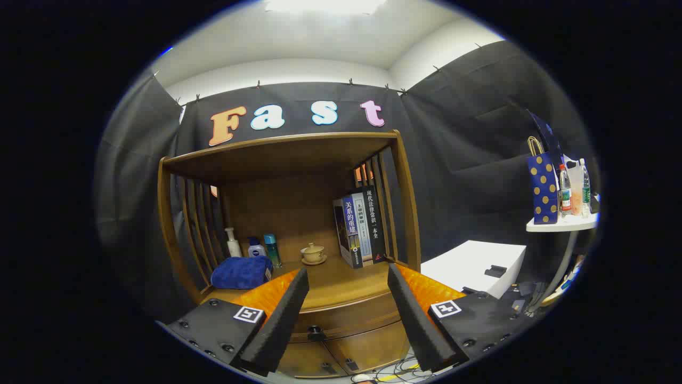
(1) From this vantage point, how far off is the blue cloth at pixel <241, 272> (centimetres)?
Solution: around 39.7 centimetres
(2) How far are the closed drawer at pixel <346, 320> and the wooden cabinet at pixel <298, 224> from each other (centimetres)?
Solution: around 45.1 centimetres
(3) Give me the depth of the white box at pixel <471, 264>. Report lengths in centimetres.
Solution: around 52.9 centimetres
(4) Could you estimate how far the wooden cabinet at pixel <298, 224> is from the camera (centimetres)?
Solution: around 66.6 centimetres
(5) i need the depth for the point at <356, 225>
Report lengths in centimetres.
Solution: around 51.5 centimetres
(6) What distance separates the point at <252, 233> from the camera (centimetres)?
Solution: around 60.8 centimetres
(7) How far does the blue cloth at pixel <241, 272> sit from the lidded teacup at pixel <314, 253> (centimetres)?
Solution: around 25.9 centimetres
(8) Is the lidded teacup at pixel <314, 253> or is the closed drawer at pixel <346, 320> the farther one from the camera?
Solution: the lidded teacup
